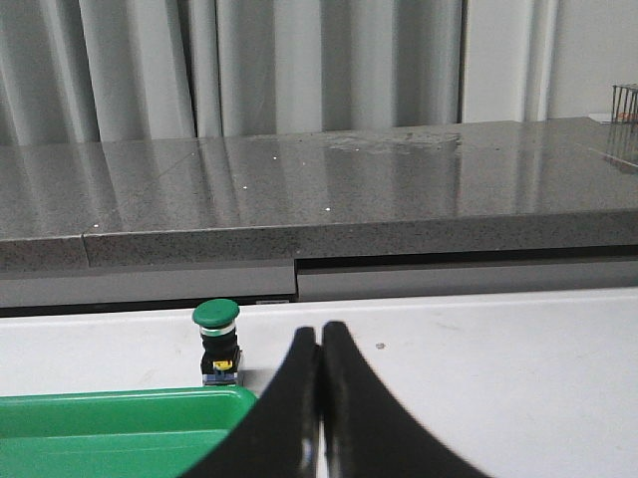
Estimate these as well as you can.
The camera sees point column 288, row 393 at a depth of 8 centimeters.
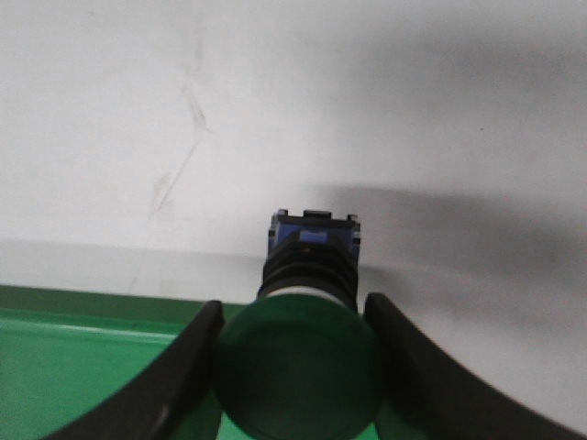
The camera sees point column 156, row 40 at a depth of 20 centimeters.
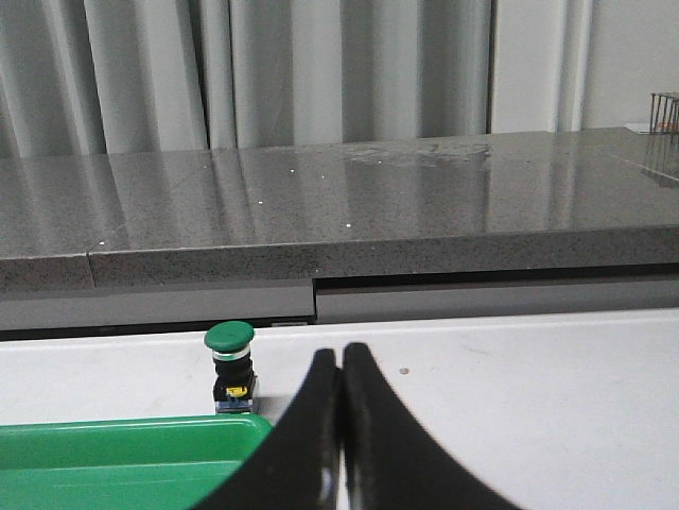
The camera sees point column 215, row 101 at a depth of 108 centimeters.
